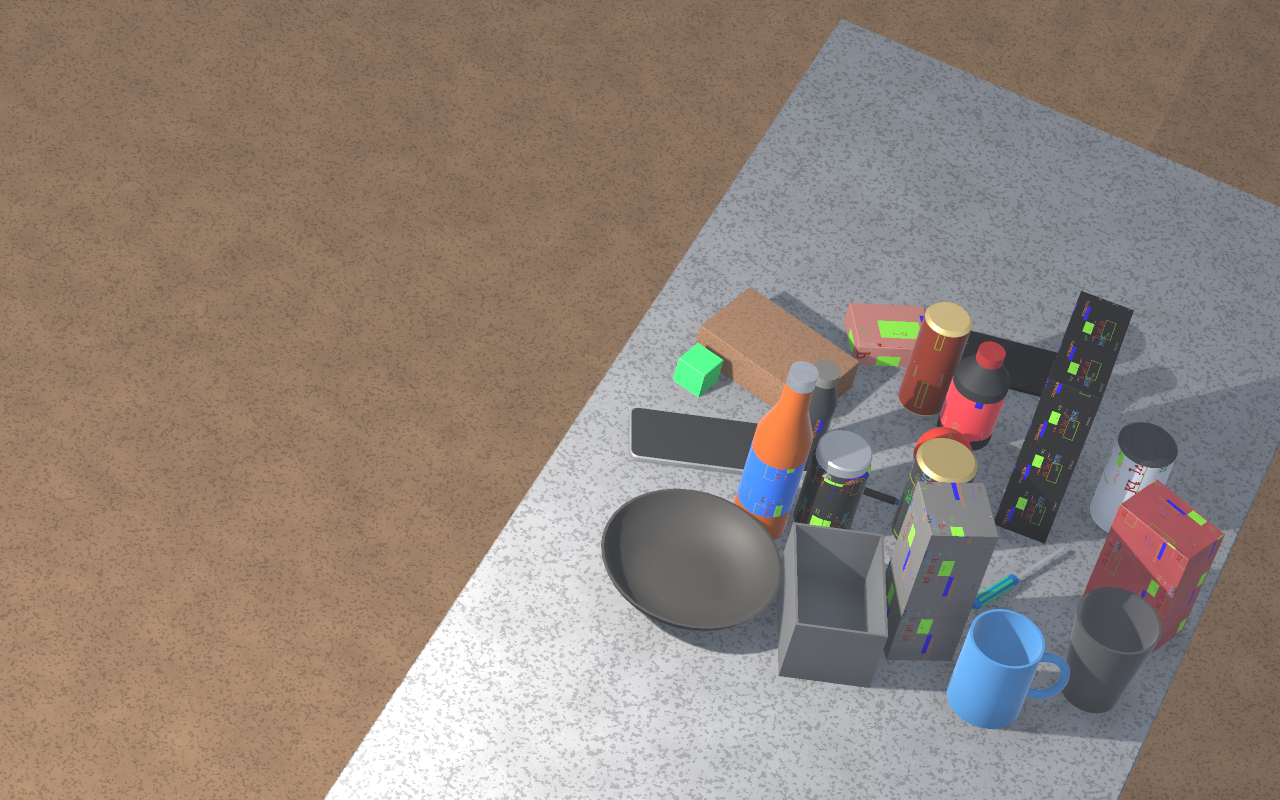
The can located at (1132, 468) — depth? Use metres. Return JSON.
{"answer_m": 4.11}
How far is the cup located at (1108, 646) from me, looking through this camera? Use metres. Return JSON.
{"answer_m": 4.02}
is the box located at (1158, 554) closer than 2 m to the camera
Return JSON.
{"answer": false}
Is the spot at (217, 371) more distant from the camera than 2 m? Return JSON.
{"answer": true}
